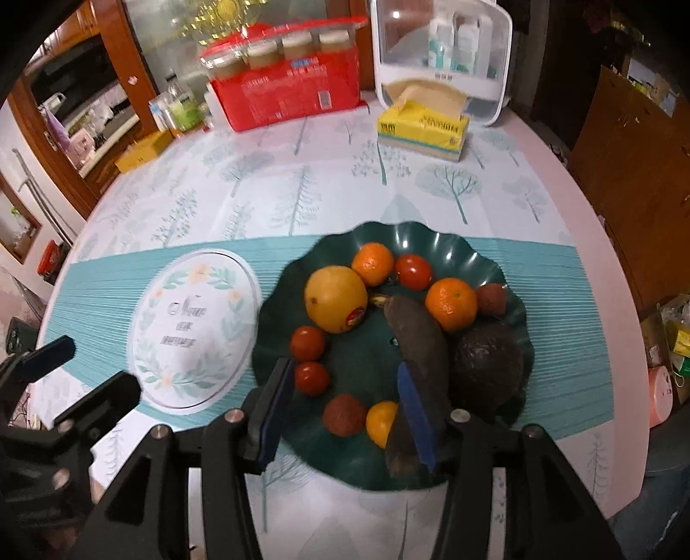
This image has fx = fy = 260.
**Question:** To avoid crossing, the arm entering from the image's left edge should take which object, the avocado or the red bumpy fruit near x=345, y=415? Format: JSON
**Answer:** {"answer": "the red bumpy fruit"}

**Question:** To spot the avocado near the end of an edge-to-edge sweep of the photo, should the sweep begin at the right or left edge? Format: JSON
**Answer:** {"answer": "left"}

